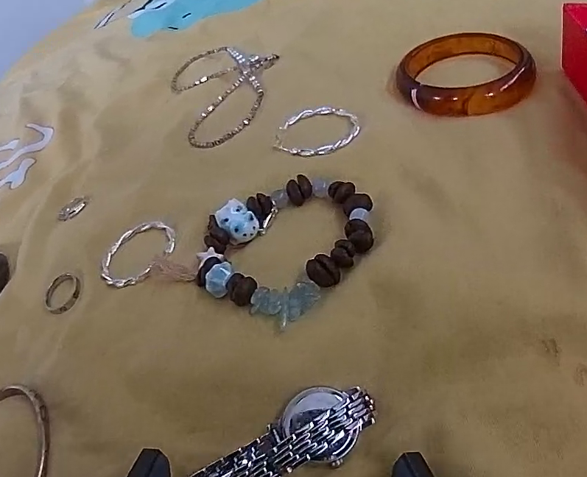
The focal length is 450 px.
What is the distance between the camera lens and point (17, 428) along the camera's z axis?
0.482ft

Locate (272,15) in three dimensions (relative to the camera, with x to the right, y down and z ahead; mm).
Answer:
(-16, -190, 349)

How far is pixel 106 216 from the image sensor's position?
8.96 inches

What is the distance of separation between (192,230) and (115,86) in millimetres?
241

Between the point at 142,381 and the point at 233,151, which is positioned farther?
the point at 233,151

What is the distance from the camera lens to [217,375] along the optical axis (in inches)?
5.49

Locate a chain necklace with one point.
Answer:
(225, 95)

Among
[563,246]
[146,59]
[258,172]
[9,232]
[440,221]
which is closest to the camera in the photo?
[563,246]

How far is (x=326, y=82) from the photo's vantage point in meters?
0.25

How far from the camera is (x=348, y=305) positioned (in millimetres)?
143

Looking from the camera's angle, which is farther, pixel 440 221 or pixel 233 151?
pixel 233 151

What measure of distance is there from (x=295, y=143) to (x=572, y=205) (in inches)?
5.01

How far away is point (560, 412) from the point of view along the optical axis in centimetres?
9.9

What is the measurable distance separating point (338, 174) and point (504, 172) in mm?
68

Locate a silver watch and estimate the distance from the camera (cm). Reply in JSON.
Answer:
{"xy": [280, 447], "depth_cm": 11.6}

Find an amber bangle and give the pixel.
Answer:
(466, 75)

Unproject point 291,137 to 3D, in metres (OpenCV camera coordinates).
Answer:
(-0.001, -0.051, 0.222)

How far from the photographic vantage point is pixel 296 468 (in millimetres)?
110

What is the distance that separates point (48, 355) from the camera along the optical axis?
170mm

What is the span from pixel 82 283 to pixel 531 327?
0.18 meters

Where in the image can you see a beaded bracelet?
(290,252)
